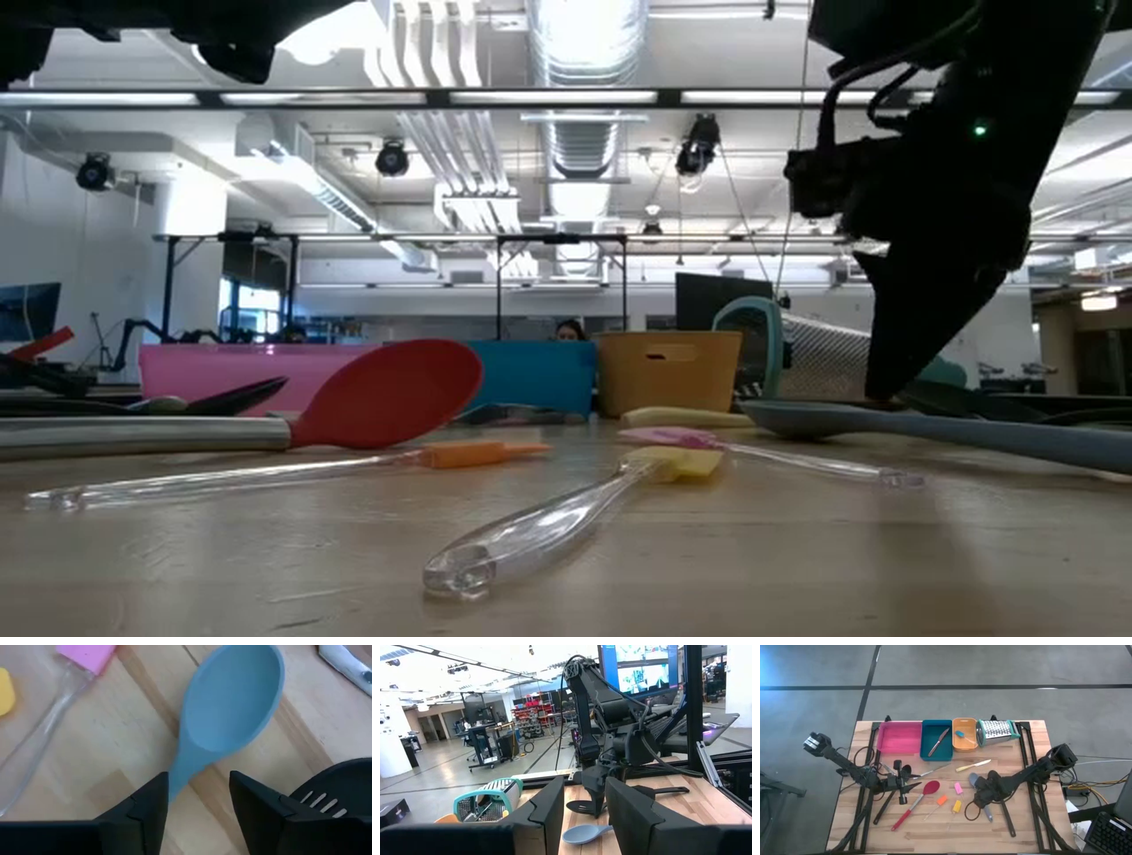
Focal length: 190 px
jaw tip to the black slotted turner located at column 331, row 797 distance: 0.079 m
